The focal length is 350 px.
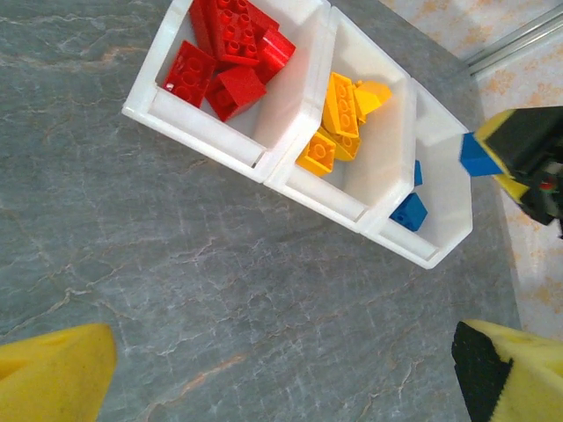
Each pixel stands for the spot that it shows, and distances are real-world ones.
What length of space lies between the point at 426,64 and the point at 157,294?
22.89 inches

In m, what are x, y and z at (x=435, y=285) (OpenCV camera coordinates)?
(0.209, 0.097, 0.454)

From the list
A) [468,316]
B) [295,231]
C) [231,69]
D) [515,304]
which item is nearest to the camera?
[231,69]

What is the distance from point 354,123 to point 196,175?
6.79 inches

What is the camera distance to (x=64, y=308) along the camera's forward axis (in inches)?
8.47

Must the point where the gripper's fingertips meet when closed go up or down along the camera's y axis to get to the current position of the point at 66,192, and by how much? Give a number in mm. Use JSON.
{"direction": "up", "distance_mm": 47}

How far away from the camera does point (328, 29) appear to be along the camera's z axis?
31.4cm

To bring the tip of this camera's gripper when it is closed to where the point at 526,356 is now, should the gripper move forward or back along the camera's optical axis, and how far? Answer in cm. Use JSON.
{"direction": "back", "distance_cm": 2.5}

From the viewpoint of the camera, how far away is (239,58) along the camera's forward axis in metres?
0.288

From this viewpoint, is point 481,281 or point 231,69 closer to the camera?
point 231,69

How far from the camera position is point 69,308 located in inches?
8.52

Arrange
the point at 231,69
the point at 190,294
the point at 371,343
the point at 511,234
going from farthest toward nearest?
the point at 511,234 → the point at 371,343 → the point at 231,69 → the point at 190,294

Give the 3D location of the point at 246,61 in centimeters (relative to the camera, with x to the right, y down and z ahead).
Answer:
(-2.6, -12.8, 29.2)

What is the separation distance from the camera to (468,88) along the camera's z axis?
68.2 centimetres

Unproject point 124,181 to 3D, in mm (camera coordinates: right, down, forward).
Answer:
(-113, -22, 255)

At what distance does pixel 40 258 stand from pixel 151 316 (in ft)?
0.263

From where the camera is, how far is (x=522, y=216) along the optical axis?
0.635 metres

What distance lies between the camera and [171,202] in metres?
0.272

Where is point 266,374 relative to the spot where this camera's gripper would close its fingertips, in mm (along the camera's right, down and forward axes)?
(-10, 99, 190)

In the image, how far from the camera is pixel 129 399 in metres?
0.224

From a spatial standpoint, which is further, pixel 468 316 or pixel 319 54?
pixel 468 316

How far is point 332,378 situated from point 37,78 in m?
0.340

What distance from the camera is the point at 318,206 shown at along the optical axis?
1.039 feet

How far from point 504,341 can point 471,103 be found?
0.725m

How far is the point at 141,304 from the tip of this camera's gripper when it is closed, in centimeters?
17.9

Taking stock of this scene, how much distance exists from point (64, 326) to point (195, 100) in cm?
18.7

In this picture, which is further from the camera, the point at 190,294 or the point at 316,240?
the point at 316,240
